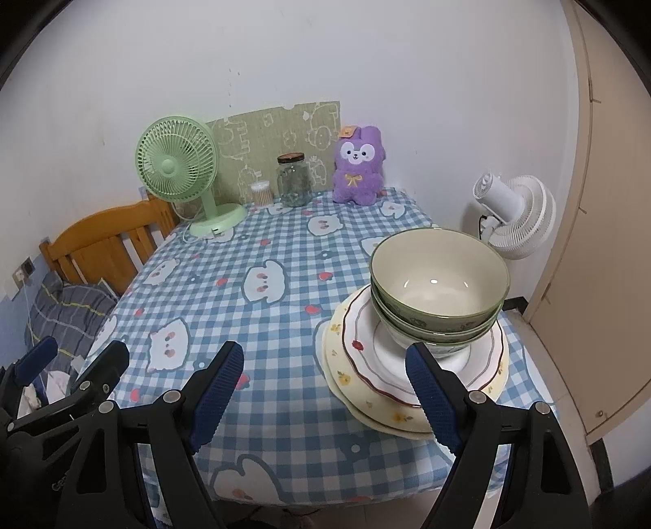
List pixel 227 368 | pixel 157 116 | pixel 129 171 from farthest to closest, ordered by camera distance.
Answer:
pixel 129 171, pixel 157 116, pixel 227 368

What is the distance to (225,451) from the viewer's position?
0.197 m

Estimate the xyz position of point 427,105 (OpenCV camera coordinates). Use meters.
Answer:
(0.305, -0.510, 0.560)

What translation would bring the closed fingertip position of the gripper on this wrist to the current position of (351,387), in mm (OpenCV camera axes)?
(24, 60, 81)

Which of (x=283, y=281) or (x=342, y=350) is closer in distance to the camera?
(x=342, y=350)

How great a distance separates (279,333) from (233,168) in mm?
557

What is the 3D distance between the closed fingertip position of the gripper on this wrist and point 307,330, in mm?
195

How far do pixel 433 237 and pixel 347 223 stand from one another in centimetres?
31.7

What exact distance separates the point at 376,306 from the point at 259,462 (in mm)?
189

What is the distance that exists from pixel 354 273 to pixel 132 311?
1.396ft

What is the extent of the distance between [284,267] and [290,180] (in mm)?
289

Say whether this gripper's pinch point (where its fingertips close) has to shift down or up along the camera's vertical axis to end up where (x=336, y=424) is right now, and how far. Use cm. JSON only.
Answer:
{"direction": "down", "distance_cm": 10.8}

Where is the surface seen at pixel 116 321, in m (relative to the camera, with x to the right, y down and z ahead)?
(-0.399, 0.081, 0.356)

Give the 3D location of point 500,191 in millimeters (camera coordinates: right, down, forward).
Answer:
(493, -246, 541)

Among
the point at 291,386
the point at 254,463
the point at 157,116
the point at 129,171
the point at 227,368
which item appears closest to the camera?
the point at 227,368

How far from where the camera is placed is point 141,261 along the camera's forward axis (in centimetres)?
77.9

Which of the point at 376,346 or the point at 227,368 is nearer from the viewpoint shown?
the point at 227,368

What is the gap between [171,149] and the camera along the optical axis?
15.73 inches

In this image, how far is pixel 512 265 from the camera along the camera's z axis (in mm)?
954

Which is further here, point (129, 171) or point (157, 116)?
point (129, 171)

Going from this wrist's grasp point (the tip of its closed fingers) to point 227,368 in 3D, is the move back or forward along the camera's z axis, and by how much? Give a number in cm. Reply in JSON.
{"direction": "back", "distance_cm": 3.5}

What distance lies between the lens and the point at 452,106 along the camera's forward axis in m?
0.556

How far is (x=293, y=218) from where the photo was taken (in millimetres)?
597

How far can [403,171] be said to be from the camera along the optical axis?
0.694 m

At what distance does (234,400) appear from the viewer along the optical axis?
0.246 m

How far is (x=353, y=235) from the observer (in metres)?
0.504

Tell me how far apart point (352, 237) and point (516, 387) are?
395 millimetres
